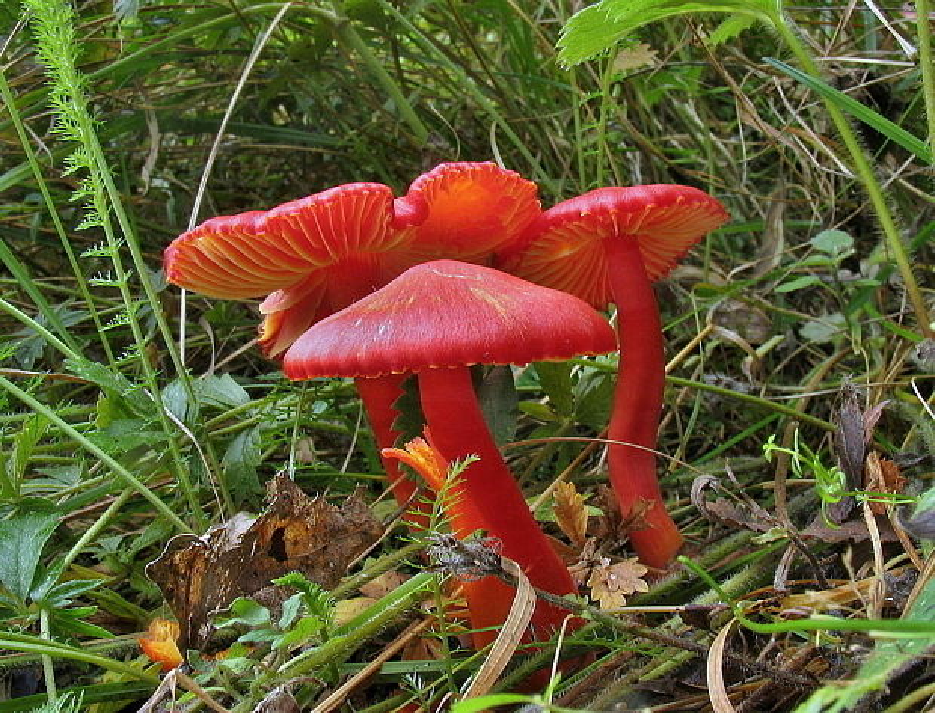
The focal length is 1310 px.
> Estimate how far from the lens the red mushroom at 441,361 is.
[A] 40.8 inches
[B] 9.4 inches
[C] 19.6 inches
B
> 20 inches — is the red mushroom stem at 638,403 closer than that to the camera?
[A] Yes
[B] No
A
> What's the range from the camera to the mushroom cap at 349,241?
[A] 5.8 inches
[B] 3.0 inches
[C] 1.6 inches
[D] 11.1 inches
D
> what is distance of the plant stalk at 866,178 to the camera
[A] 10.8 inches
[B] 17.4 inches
A
